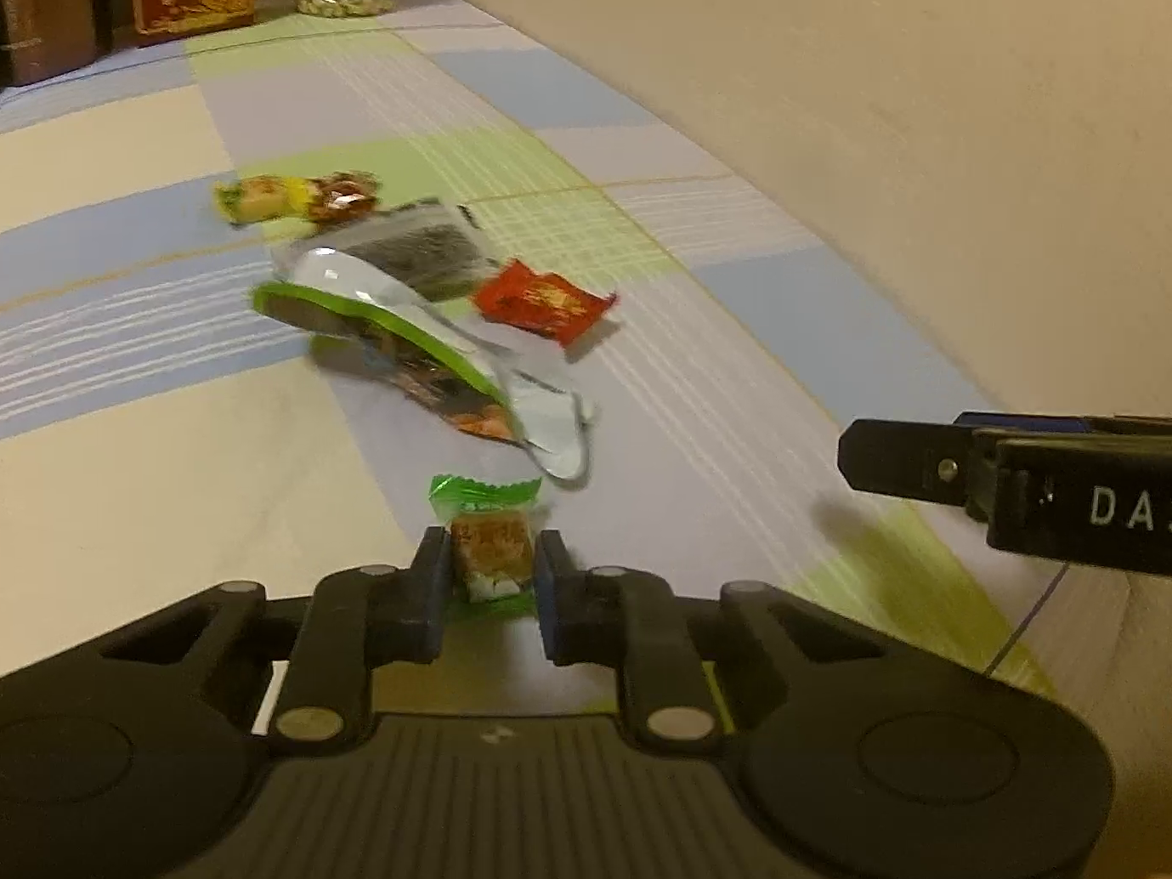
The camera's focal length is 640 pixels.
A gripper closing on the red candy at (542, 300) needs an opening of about 25 millimeters.
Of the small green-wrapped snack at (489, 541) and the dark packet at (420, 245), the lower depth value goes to the small green-wrapped snack.
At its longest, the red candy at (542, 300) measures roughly 46 millimeters.
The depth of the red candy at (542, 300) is 232 millimeters.
